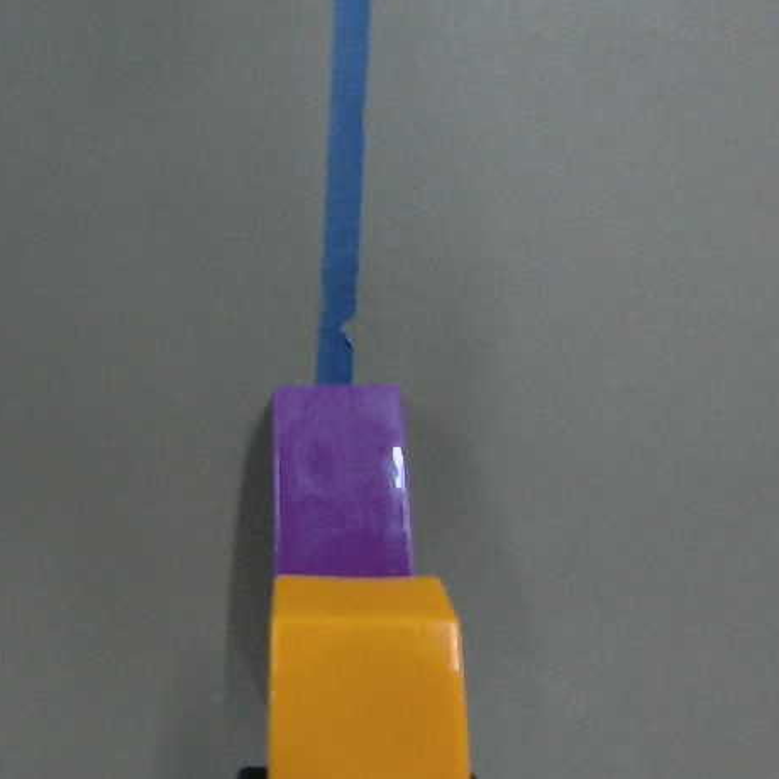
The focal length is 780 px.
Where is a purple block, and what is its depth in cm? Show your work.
Pixel: (337, 436)
Opposite edges: (274, 482), (406, 480)
Apparent span = sqrt((406 - 274)^2 + (482 - 480)^2) = 132 px
Physical span: about 3.0 cm
Depth = focal length * physical span / apparent span = 780 * 3.0 / 132 = 17.7 cm
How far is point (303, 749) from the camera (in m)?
0.12
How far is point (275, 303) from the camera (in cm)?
21.0
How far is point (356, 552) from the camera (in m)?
0.17
